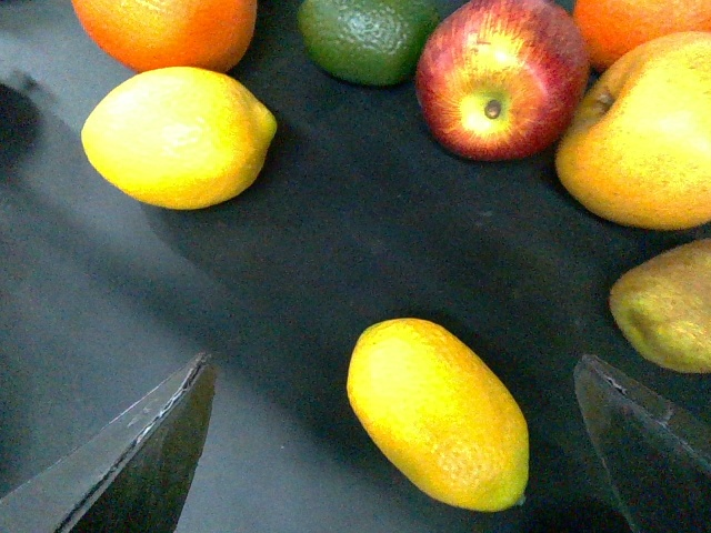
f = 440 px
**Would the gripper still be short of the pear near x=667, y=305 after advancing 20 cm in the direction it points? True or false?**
false

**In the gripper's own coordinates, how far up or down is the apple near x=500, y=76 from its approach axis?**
It's 1.9 in up.

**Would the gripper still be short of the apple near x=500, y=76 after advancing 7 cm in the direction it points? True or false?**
true

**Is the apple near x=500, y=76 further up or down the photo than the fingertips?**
The apple near x=500, y=76 is further up in the photo.

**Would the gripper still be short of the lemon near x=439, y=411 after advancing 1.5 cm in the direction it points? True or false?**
true

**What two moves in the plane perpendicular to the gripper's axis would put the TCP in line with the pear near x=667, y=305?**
Aligning the claw with the pear near x=667, y=305 in the end effector's frame takes 4.7 in to the right and 1.3 in down.

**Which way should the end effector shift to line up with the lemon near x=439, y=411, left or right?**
Confirmed: right.

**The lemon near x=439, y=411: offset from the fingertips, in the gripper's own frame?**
The gripper should go 0.8 in to the right, 2.0 in down and 1.3 in forward.

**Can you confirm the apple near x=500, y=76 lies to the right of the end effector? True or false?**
true

